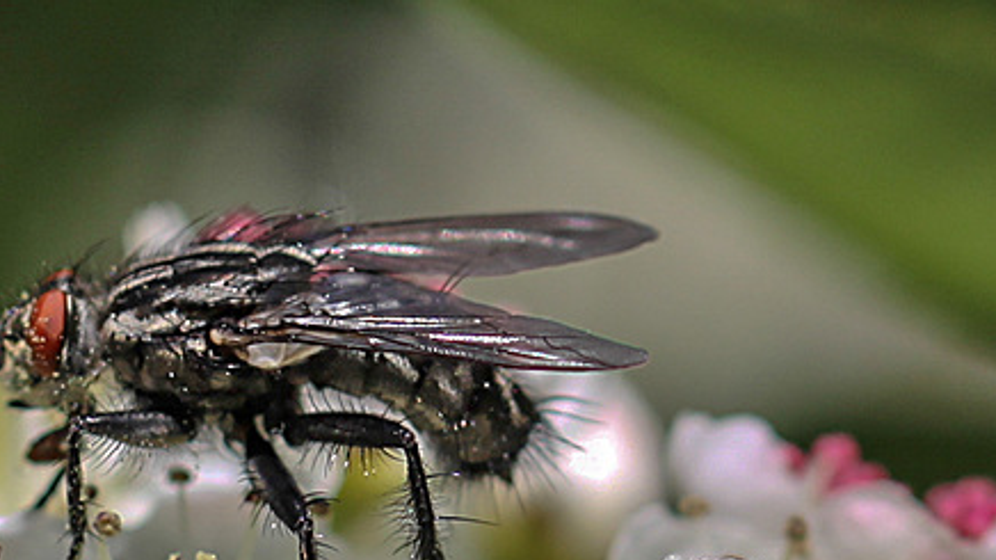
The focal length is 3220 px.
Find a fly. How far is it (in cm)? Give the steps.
Position in the image: (293, 344)
Endpoints: (19, 398), (636, 348)
Size in the image = √((636 − 19)² + (398 − 348)²) = 619 px
Actual size ≈ 1.3 cm
Depth = focal length × actual size ÷ size in the image = 3220 × 1.3 ÷ 619 = 6.8 cm
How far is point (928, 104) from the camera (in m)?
0.07
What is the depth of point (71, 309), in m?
0.07
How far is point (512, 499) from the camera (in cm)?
7.9
